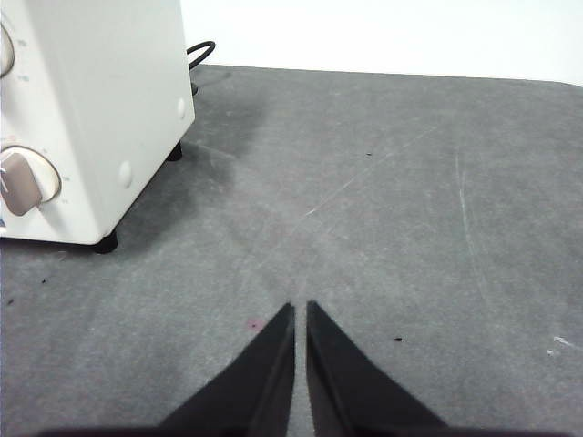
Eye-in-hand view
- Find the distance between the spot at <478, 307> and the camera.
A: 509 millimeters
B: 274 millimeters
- B: 274 millimeters
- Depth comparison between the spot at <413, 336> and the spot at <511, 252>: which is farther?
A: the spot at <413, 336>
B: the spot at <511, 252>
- B: the spot at <511, 252>
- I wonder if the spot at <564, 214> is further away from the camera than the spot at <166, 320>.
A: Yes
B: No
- A: Yes
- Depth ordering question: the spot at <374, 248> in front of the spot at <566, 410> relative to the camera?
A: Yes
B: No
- B: No
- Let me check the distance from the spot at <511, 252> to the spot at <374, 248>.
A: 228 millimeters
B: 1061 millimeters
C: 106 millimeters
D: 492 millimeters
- C: 106 millimeters
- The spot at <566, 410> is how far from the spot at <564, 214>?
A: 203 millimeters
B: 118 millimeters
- A: 203 millimeters
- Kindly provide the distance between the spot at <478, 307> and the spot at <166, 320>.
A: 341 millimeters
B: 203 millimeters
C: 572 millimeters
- B: 203 millimeters
